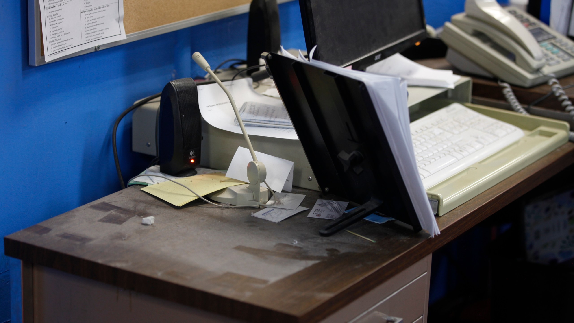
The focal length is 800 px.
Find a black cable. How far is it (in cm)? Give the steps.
Pixel: (116, 130)
Edges: (122, 188), (148, 96)
Size in the image = √((148 − 122)² + (188 − 96)²) = 96 px
Real size ≈ 19.6 cm
Depth = focal length × real size ÷ size in the image = 800 × 19.6 ÷ 96 = 163.3 cm
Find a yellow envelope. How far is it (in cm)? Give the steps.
Pixel: (194, 184)
Edges: (142, 190), (243, 182)
Size in the image = √((243 − 142)² + (190 − 182)²) = 101 px
Real size ≈ 18.8 cm
Depth = focal length × real size ÷ size in the image = 800 × 18.8 ÷ 101 = 148.9 cm
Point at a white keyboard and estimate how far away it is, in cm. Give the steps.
Pixel: (456, 141)
Edges: (415, 153), (518, 127)
Size in the image = √((518 − 415)² + (153 − 127)²) = 106 px
Real size ≈ 21.8 cm
Depth = focal length × real size ÷ size in the image = 800 × 21.8 ÷ 106 = 164.5 cm
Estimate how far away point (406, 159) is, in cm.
125.2
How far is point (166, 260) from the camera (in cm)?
125.6
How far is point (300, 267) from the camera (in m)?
1.229
